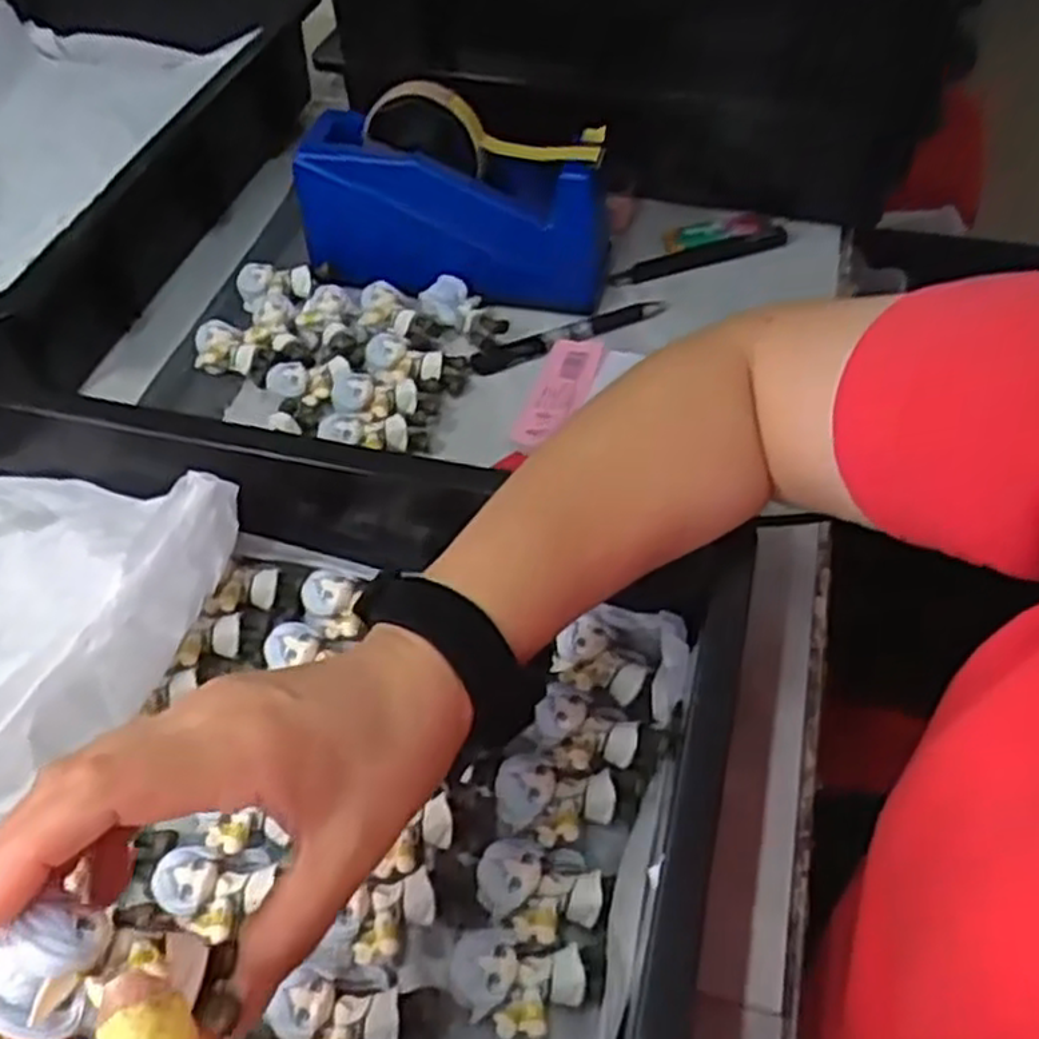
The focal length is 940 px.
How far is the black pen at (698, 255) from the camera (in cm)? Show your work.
Edges: (608, 279), (787, 233)
True span across the view: about 12.3 cm
Apparent span = sqrt((787 - 608)^2 + (279 - 233)^2) = 185 px
Distance from the camera = focal length * true span / apparent span = 940 * 12.3 / 185 = 62.5 cm
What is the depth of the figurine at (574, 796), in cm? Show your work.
Edges: (495, 788), (635, 811)
True span across the view: about 6.2 cm
Apparent span = sqrt((635 - 495)^2 + (811 - 788)^2) = 142 px
Distance from the camera = focal length * true span / apparent span = 940 * 6.2 / 142 = 41.0 cm
